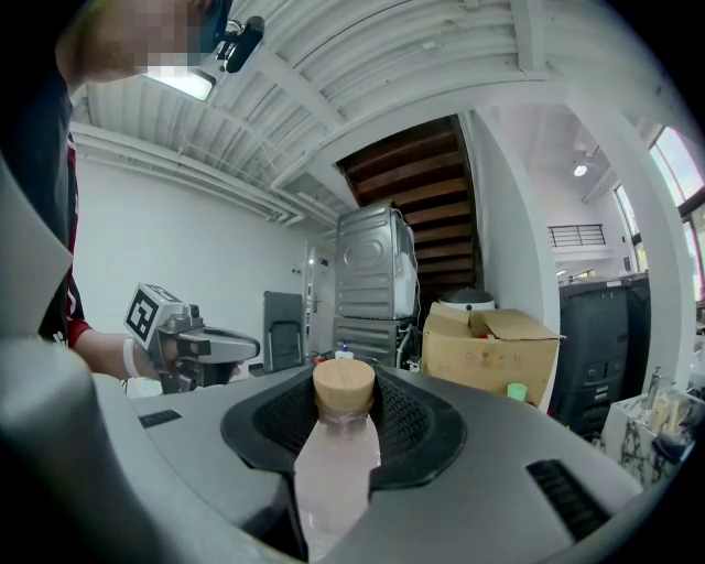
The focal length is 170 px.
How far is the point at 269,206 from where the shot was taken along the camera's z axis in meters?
2.021

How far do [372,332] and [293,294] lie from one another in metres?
1.657

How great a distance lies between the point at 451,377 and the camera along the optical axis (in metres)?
0.560

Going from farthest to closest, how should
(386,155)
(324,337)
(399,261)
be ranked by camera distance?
1. (324,337)
2. (386,155)
3. (399,261)

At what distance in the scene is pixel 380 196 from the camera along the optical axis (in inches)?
72.02

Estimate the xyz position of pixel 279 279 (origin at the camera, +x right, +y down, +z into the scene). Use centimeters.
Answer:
(-110.3, -3.8, 240.2)

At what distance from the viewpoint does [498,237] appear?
117.2 cm

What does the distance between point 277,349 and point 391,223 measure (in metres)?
2.045

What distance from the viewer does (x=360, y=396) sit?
81 mm

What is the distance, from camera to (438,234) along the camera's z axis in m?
1.872

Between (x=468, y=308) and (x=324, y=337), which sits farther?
(x=324, y=337)

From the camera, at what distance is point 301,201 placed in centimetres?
200.0

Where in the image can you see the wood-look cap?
[343, 384]

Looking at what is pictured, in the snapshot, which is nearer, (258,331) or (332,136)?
(332,136)

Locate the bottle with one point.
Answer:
(336, 475)

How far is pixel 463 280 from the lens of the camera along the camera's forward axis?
2.172 m

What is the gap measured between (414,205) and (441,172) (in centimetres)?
46.8

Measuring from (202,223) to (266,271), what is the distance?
1061mm

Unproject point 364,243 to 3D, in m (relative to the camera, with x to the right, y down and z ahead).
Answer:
(0.086, -0.272, 1.177)
